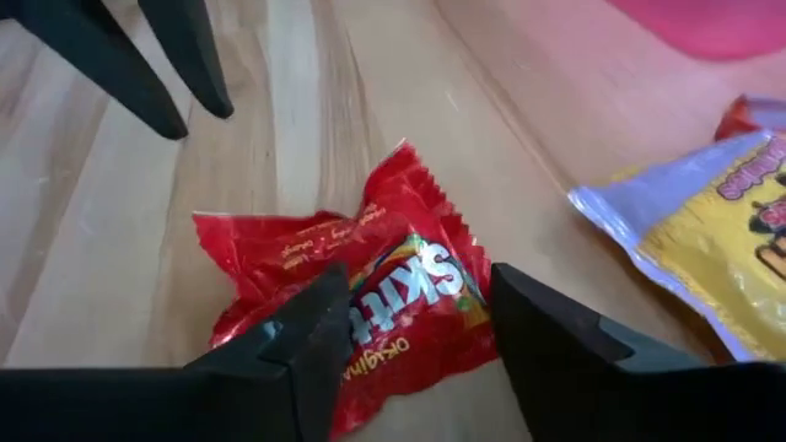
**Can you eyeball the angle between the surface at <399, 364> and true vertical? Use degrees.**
56

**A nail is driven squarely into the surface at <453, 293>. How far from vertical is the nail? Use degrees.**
21

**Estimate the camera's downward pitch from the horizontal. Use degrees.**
52

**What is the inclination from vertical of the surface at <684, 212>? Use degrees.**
70

